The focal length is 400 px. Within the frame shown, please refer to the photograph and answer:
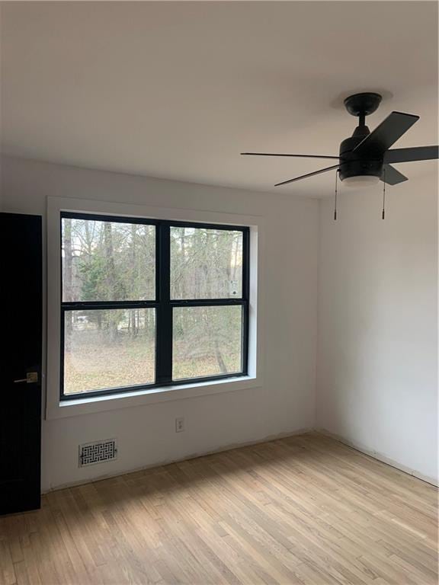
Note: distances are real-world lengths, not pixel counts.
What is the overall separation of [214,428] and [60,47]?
3209 millimetres

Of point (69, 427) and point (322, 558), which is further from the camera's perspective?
point (69, 427)

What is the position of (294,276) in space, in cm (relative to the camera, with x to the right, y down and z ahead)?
(79, -16, 419)

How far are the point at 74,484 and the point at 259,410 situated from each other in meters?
1.81

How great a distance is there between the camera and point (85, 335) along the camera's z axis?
3240mm

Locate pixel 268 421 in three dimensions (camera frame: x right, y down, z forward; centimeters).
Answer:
(50, 132, 409)

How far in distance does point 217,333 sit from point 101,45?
2.80 m

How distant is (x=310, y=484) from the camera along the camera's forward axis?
10.6 feet

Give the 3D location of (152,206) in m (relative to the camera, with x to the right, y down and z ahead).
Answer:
(-0.56, -0.72, 3.36)

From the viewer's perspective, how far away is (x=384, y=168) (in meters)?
1.94

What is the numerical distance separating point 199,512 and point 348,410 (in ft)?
6.23

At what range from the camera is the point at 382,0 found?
3.84 feet

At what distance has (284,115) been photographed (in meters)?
2.04

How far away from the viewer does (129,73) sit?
1629 mm

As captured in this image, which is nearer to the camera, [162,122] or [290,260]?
[162,122]

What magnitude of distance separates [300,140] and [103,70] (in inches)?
49.6

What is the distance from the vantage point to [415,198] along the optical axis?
333 centimetres

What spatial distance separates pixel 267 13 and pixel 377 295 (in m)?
2.91

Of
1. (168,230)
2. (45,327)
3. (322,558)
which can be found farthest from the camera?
(168,230)

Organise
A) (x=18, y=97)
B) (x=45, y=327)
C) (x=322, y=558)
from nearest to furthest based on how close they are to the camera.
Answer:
(x=18, y=97) → (x=322, y=558) → (x=45, y=327)

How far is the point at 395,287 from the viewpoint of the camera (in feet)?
11.5

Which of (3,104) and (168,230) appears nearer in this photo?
(3,104)
